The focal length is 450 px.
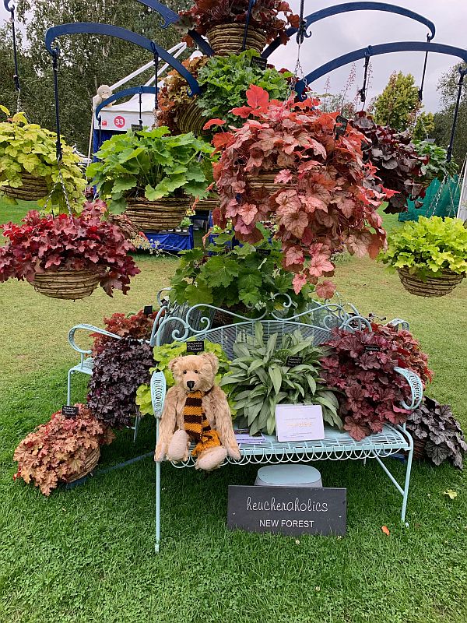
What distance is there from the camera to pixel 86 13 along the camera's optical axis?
1689 cm

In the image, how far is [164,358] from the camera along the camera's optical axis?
2512mm

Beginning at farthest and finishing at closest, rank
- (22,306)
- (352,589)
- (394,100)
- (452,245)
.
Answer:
(22,306)
(394,100)
(452,245)
(352,589)

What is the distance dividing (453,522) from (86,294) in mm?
2358

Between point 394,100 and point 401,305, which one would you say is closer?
point 394,100

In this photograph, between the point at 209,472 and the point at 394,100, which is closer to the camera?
the point at 209,472

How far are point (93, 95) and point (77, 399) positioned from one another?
17255 millimetres

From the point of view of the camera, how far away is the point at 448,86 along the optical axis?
663 inches

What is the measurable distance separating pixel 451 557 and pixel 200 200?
7.41 feet

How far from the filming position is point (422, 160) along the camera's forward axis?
100 inches

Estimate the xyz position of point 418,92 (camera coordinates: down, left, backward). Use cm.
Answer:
(-135, -114, -277)

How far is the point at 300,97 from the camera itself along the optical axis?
2.69 m

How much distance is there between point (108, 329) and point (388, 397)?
1.93 metres

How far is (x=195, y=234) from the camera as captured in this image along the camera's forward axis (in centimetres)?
1070

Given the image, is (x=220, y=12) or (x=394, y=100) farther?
(x=394, y=100)

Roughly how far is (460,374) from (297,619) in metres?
3.30

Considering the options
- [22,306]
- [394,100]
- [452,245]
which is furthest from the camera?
[22,306]

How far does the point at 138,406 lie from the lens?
266 centimetres

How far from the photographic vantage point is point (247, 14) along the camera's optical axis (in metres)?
2.51

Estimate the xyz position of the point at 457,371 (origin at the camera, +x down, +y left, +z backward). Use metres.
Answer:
(0.60, -2.24, -4.51)

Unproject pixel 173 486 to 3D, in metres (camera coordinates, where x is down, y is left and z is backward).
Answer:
(1.04, 0.36, -2.69)

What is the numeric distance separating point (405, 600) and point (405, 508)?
513mm

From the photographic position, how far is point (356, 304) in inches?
271
